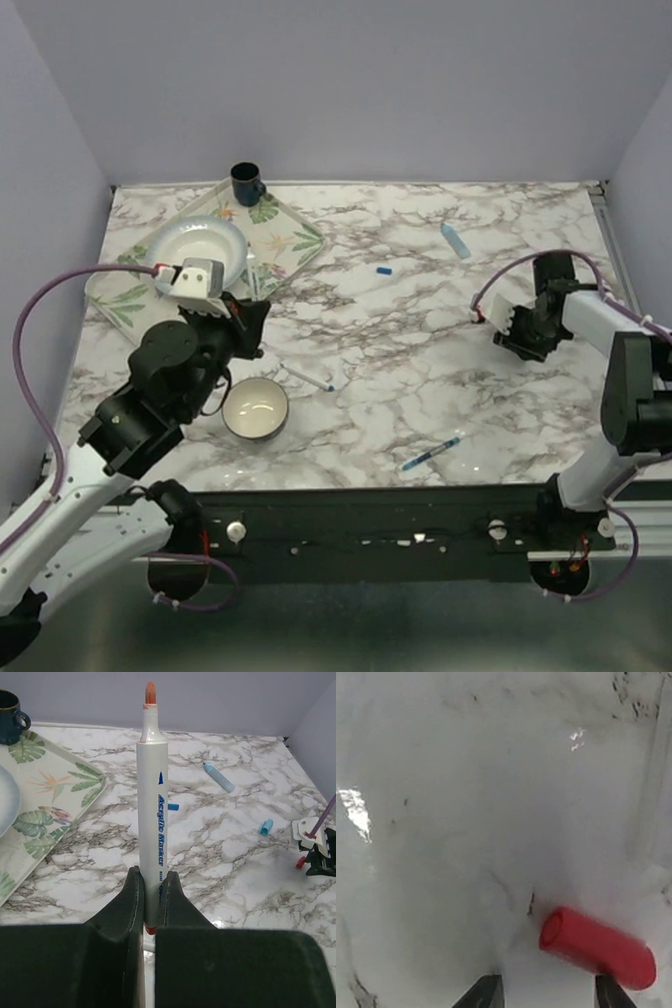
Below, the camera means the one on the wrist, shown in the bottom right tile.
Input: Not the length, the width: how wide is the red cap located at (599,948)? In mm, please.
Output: 13 millimetres.
